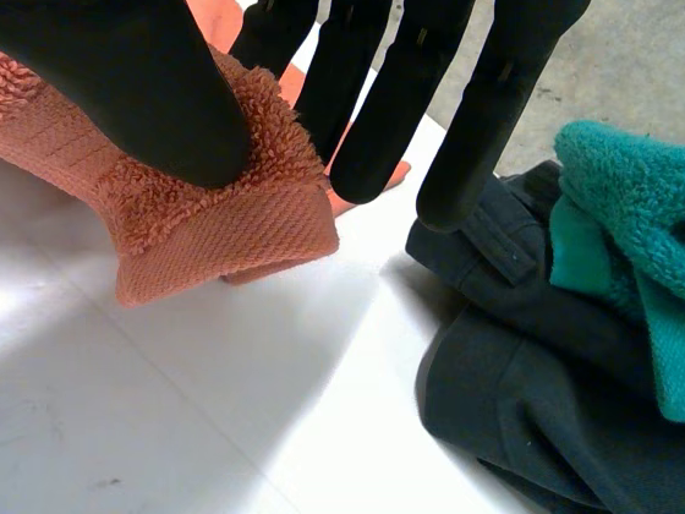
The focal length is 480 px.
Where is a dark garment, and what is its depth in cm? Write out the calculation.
Location: (538, 379)
Edges: (424, 425), (633, 325)
Size in pixels = sqrt((633 - 424)^2 + (425 - 325)^2) = 232 px
Physical size: about 8.8 cm
Distance = focal length * physical size / size in pixels = 480 * 8.8 / 232 = 18.2 cm
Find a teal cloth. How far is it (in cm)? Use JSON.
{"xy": [623, 214], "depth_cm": 16.1}
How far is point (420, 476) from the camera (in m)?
0.184
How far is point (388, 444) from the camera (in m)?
0.186
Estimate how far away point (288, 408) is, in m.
0.173
